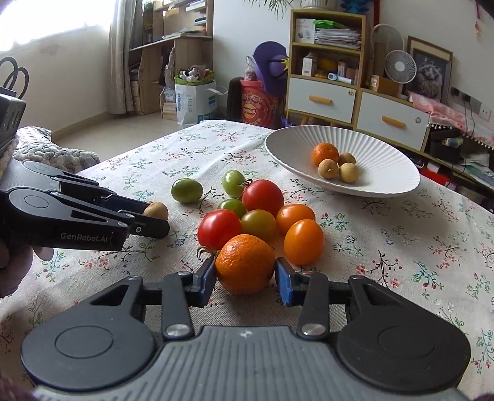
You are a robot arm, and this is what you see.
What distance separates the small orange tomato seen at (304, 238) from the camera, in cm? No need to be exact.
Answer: About 16 cm
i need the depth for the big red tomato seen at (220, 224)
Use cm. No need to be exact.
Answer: About 17 cm
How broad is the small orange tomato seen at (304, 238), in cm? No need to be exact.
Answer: About 3 cm
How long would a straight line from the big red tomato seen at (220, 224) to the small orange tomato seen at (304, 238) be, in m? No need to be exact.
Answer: About 0.06 m
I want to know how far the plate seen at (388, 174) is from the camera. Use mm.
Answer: About 254 mm
